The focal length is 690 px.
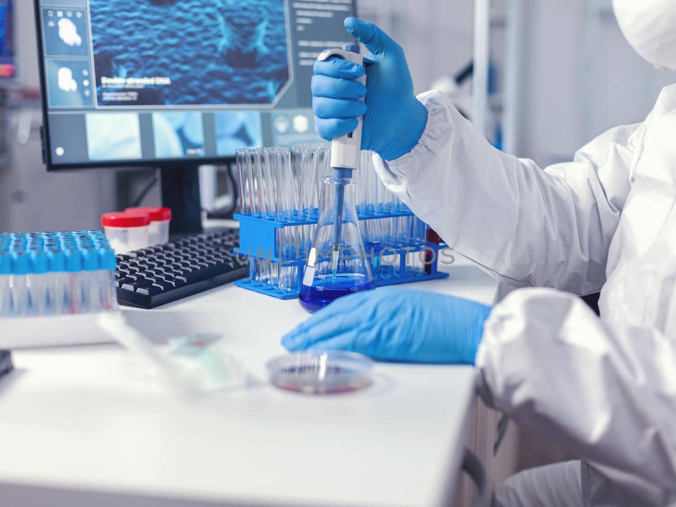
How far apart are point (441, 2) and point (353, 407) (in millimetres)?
3925

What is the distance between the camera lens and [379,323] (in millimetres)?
735

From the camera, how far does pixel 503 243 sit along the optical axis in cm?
111

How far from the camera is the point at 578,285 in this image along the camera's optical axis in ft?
3.83

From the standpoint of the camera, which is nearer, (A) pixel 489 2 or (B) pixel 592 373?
(B) pixel 592 373

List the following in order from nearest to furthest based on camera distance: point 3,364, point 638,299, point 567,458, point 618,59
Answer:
point 3,364 < point 638,299 < point 567,458 < point 618,59

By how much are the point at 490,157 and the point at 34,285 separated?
715 millimetres

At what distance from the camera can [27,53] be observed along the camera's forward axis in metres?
4.25

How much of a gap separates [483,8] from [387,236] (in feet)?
5.59

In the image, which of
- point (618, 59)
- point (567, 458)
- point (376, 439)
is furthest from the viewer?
point (618, 59)

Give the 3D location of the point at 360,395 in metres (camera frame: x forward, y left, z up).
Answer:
(0.64, -0.02, -0.13)

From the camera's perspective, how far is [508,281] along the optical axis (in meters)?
1.14

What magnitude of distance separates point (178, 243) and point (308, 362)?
0.63 meters

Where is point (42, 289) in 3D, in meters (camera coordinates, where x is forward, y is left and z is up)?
(0.76, 0.32, -0.04)

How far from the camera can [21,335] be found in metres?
0.75

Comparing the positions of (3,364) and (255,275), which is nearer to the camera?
(3,364)

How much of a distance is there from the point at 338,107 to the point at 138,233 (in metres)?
0.54

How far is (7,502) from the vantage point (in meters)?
0.50

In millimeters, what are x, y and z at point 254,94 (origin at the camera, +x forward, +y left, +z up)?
(1445, 175, 332)

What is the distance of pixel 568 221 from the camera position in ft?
3.77

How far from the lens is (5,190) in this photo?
3.88 metres

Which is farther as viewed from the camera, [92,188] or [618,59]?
[618,59]

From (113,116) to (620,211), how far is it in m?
0.94
